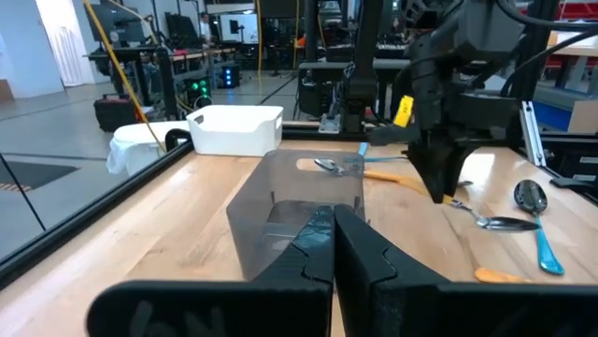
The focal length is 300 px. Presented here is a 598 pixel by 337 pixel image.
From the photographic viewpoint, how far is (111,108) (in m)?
3.615

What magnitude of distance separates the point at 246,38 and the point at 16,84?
3781 millimetres

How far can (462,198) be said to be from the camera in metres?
0.474

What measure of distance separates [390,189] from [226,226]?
10.75 inches

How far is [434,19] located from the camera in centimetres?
34.4

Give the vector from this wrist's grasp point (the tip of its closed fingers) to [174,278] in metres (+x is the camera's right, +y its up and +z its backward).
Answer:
(-0.147, -0.095, -0.214)

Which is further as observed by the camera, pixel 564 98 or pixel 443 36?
pixel 564 98

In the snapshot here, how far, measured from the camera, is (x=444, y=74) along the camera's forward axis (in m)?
0.353

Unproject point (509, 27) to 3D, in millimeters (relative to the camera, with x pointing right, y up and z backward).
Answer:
(200, 138, -287)

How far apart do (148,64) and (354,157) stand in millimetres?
4402

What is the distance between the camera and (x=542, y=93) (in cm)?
222.7

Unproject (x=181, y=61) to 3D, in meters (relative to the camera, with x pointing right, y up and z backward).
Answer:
(-1.534, 1.414, -3.864)

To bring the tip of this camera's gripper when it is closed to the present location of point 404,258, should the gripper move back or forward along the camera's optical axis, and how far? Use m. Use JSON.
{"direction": "back", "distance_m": 0.043}

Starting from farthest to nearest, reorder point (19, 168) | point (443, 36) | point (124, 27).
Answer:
point (124, 27)
point (19, 168)
point (443, 36)

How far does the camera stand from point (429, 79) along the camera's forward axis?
35.2 cm

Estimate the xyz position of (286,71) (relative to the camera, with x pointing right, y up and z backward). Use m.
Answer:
(-0.213, 1.426, -4.316)

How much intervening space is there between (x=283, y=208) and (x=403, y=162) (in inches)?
11.68

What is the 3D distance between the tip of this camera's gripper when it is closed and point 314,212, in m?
0.341

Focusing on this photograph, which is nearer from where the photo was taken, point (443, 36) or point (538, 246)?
point (443, 36)

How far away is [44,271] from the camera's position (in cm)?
33.3

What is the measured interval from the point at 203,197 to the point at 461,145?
382 millimetres

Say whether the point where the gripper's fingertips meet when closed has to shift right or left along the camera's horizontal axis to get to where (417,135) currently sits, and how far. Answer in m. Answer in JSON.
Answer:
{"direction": "right", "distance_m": 0.117}

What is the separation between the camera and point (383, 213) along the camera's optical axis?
440 millimetres

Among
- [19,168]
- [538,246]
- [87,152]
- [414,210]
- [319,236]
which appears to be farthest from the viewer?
[87,152]

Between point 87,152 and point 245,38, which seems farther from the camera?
point 245,38

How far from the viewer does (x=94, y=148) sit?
10.855 feet

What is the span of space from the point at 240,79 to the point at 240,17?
0.834 meters
